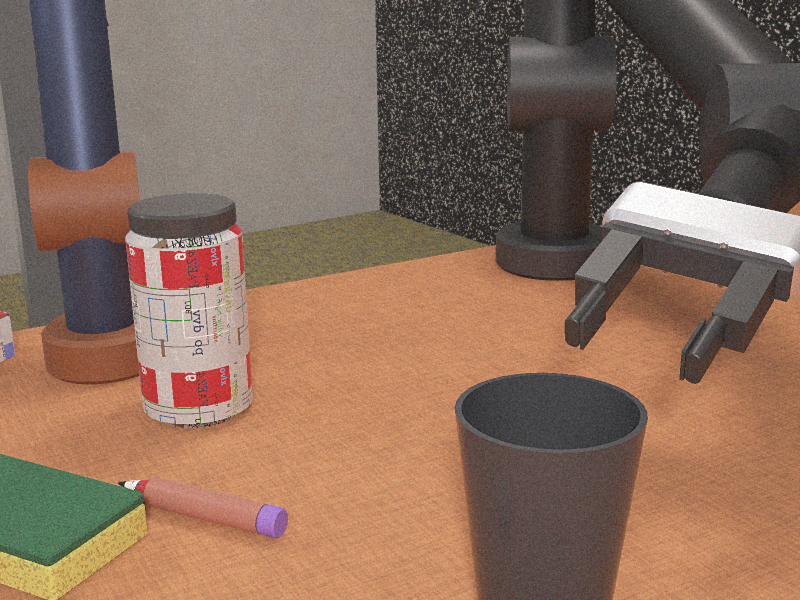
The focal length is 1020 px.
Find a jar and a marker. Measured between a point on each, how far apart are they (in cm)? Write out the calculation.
Jar: pixel (189, 309), depth ≈ 66.1 cm
Marker: pixel (212, 506), depth ≈ 56.7 cm
Difference across the image ≈ 11.4 cm
Depth difference = 66.1 - 56.7 = 9.4 cm
Total distance = √(difference across the image² + depth difference²) = √(11.4² + 9.4²) = 14.8 cm
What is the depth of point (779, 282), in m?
0.579
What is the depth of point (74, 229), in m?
0.740
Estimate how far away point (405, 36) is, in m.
4.324
